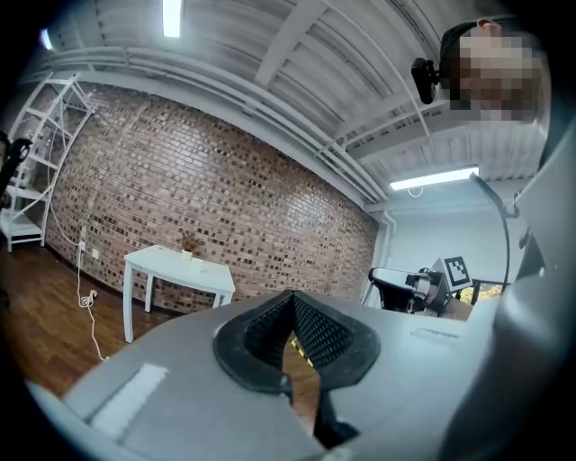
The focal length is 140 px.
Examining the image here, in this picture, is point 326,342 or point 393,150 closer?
point 326,342

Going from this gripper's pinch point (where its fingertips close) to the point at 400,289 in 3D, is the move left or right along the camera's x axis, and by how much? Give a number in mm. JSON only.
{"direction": "right", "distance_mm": 176}

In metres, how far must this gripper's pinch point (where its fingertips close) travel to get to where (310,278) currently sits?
2.04

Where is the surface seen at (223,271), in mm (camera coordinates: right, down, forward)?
(-635, 420, 1198)

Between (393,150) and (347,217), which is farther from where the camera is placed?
(347,217)

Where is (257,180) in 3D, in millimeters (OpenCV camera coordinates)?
(-388, -578, 1581)

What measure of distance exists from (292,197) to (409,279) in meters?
1.74

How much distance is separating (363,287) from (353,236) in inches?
52.48

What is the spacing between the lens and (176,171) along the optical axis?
1123mm

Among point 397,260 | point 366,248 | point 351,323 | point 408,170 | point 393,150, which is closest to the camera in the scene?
point 351,323

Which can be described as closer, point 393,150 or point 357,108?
point 357,108

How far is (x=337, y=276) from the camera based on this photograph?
2.30 metres

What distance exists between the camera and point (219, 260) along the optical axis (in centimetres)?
136.8

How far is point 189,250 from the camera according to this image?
106.2cm

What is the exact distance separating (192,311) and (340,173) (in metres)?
2.74

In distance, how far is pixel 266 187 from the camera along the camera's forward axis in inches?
64.62

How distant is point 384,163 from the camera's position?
195.9 centimetres

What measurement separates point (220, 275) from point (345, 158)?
2.05 meters

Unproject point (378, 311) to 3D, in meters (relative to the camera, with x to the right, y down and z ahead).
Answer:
(0.054, 0.050, 0.066)

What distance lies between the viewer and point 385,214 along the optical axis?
2.35 m

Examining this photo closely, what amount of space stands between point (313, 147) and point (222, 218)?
149.6cm

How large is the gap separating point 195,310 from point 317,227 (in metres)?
1.94

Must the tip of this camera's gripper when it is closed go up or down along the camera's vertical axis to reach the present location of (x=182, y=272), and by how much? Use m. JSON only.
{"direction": "down", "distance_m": 0.265}

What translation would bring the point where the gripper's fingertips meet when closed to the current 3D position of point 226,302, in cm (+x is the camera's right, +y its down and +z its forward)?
(-47.5, 49.6, 76.7)

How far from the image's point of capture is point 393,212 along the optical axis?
2361 millimetres

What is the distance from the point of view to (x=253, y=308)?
75 mm

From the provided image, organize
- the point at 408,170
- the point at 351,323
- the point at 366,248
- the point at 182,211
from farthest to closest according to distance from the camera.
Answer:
the point at 366,248 > the point at 408,170 > the point at 182,211 > the point at 351,323
